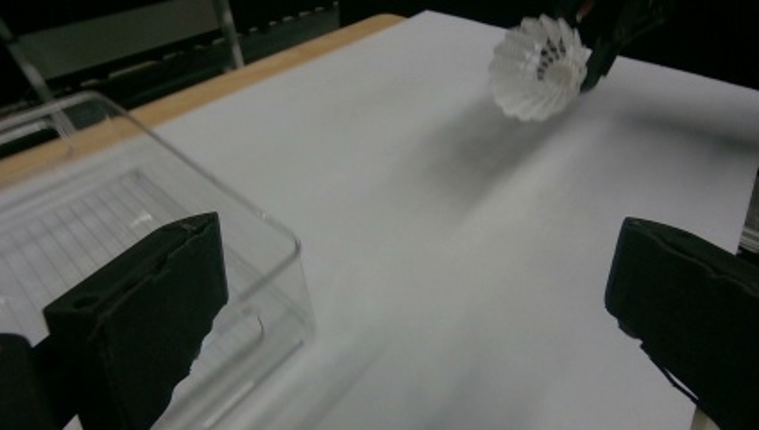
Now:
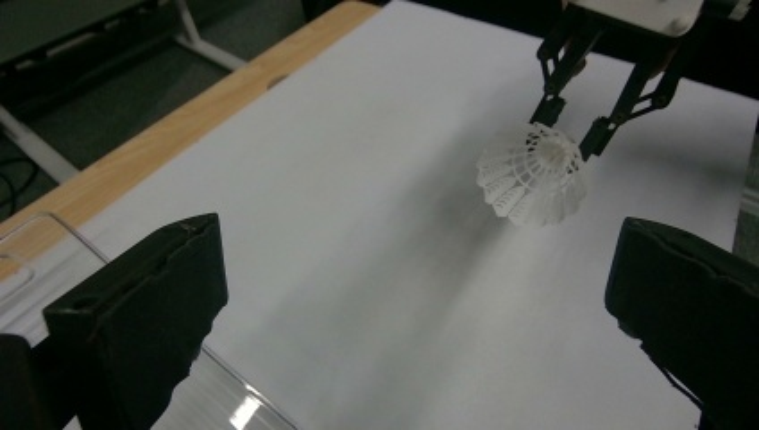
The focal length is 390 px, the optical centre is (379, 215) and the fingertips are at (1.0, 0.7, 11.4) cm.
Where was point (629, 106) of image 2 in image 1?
[630, 18]
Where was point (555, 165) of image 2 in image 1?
[564, 86]
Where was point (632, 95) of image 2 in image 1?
[635, 8]
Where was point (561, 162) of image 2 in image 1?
[568, 81]
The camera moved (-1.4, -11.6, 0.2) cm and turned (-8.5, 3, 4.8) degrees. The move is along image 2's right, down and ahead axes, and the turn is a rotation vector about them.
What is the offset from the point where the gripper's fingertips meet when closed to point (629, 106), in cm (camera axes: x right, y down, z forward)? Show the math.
Same point in image 1: (630, 18)
Lens distortion: small
With the camera's turn undone = (630, 18) rotated by (8.5, -3, -4.8) degrees = (604, -75)
Shift in y = -75 - 106 = -181 px
Pixels from centre = -75 - 215 = -290 px
Depth = (focal length * move down - pixels from centre * move ahead) / shift = (390 * (-11.6) - (-290) * 0.2) / (-181) = (-4524 - (-58)) / (-181) = -4466 / (-181) = 24.7 cm
Right of the camera = (x - centre x) * depth / focal length = (629 - 379) * 24.7 / 390 = 15.8 cm
Down from the camera = (y - centre y) * depth / focal length = (106 - 215) * 24.7 / 390 = -6.9 cm
Offset = (right, down, depth) - fingertips = (15.8, -6.9, 24.7) - (1.0, 0.7, 11.4) = (14.8, -7.6, 13.3) cm
Would the fingertips close on that exact spot? no
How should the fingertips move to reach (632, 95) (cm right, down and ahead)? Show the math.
Same point in image 1: (635, 8)
Lens distortion: small
With the camera's turn undone = (635, 8) rotated by (8.5, -3, -4.8) degrees = (609, -87)
Shift in y = -87 - 95 = -182 px
Pixels from centre = -87 - 215 = -302 px
Depth = (focal length * move down - pixels from centre * move ahead) / shift = (390 * (-11.6) - (-302) * 0.2) / (-182) = (-4524 - (-60.4)) / (-182) = -4463.6 / (-182) = 24.5 cm
Right of the camera: about 16.1 cm
Down from the camera: about -7.6 cm
Offset = (right, down, depth) - fingertips = (16.1, -7.6, 24.5) - (1.0, 0.7, 11.4) = (15.1, -8.3, 13.1) cm
Would the fingertips close on that exact spot? no
